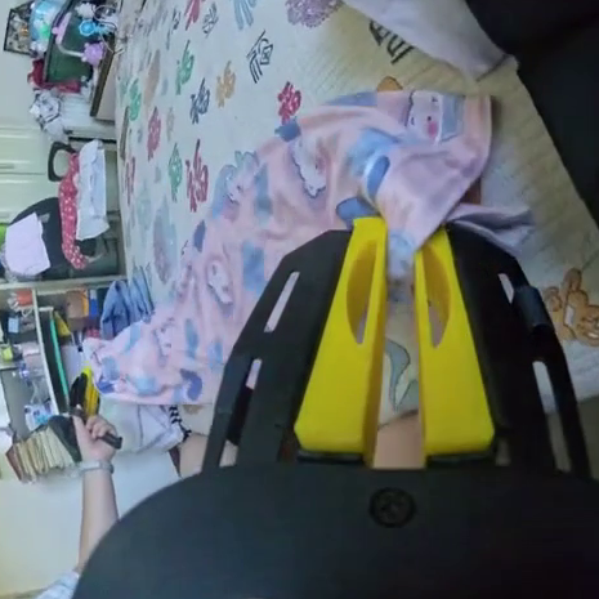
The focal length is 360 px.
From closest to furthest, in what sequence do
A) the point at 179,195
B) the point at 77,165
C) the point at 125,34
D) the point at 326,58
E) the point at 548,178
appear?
1. the point at 548,178
2. the point at 326,58
3. the point at 179,195
4. the point at 125,34
5. the point at 77,165

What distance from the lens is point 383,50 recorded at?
0.221 metres

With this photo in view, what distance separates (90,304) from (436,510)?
2.528 metres

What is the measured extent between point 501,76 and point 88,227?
160.0 cm

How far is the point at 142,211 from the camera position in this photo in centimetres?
81.1

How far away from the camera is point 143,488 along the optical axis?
2496 millimetres

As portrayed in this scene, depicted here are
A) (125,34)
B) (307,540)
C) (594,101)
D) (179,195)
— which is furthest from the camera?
(125,34)

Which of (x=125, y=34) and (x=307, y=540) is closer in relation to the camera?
(x=307, y=540)

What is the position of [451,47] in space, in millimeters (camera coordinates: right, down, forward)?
(79, -141, 156)

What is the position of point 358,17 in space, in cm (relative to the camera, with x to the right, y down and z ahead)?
(3.6, -22.7, 23.3)

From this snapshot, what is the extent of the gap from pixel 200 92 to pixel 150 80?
40.2 cm

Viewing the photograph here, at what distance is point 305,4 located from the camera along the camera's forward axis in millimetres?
279

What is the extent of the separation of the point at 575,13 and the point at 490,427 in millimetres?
135

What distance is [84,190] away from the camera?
1404 mm

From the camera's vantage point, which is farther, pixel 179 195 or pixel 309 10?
pixel 179 195

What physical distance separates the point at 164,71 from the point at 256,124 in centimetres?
45.7

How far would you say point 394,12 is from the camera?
152mm

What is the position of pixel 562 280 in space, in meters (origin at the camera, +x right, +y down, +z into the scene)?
(0.138, -0.005, 0.158)

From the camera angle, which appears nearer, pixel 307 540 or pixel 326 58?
pixel 307 540

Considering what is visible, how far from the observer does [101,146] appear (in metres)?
1.453

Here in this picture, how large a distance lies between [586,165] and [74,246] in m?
1.777

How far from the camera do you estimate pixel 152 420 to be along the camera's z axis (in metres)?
0.765

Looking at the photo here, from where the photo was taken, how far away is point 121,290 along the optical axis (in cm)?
80.1
